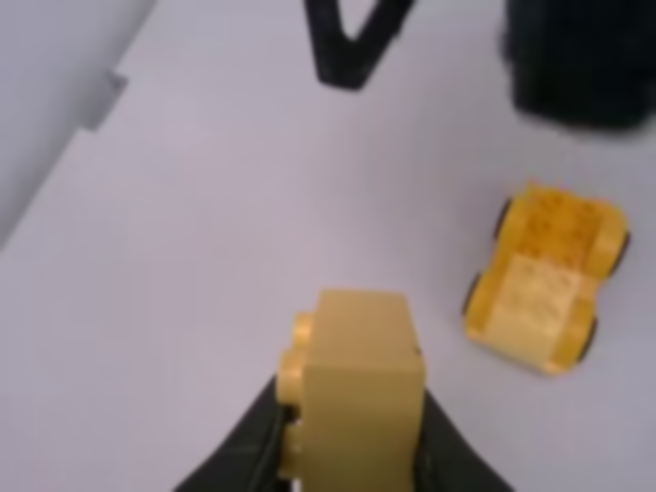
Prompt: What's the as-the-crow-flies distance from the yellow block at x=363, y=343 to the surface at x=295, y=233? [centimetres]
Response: ~22.6 cm.

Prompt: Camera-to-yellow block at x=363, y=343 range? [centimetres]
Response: ~6.7 cm.

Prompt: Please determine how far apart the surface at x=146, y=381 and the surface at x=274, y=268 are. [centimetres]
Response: ~12.8 cm.

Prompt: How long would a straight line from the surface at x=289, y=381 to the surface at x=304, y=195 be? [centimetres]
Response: ~23.9 cm.

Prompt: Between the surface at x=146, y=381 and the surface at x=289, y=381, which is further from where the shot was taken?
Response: The surface at x=146, y=381.

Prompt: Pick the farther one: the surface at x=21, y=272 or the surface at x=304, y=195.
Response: The surface at x=21, y=272.

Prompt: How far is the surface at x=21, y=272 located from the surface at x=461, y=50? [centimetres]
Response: ~43.2 cm.

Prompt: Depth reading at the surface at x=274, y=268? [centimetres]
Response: ~28.6 cm.

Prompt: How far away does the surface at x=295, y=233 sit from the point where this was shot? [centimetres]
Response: ~28.9 cm.

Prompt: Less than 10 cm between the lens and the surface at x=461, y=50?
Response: No.

